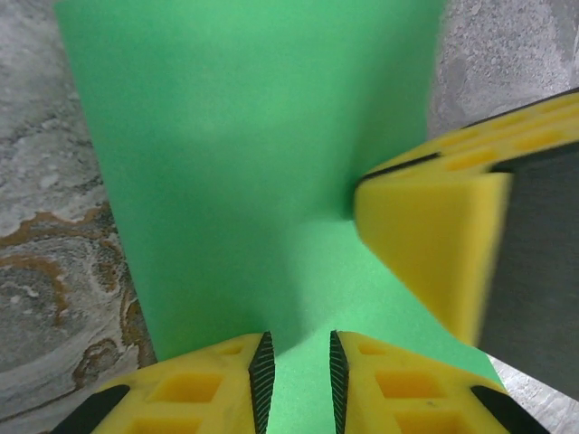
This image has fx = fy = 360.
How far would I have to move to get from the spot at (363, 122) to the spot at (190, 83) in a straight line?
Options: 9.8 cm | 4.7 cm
4.7 cm
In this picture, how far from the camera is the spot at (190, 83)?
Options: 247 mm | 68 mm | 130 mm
68 mm
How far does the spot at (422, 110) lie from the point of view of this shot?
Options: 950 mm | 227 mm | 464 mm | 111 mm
111 mm
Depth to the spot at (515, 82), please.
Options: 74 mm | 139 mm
139 mm
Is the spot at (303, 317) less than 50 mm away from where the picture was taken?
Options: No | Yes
No
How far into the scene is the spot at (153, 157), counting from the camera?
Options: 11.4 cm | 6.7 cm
6.7 cm
